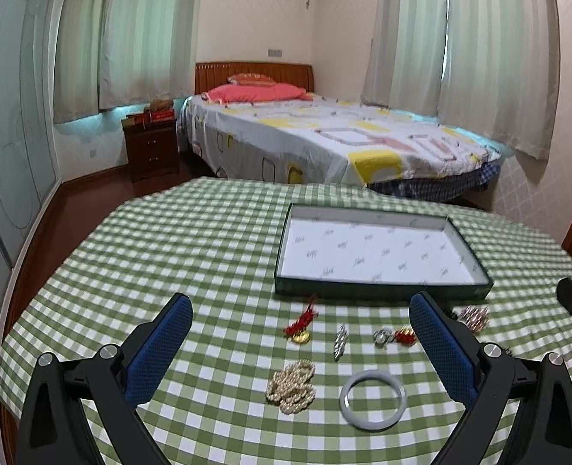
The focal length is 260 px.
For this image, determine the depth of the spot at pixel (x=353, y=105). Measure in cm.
210.0 cm
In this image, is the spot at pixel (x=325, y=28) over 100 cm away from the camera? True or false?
True
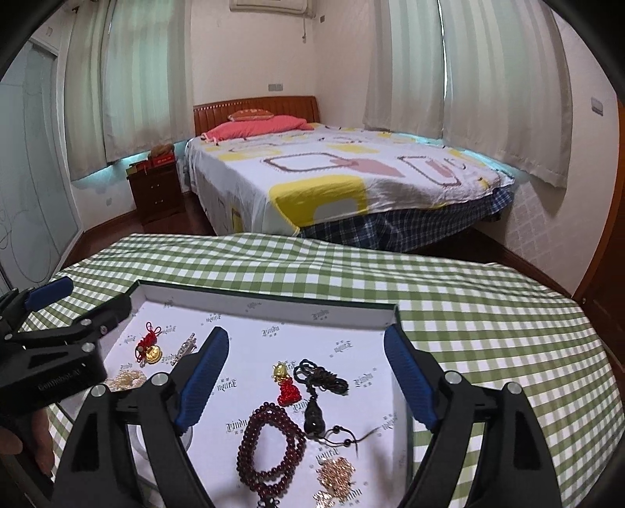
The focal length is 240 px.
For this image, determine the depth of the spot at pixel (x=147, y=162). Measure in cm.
154.4 cm
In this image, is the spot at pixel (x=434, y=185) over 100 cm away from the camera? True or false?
False
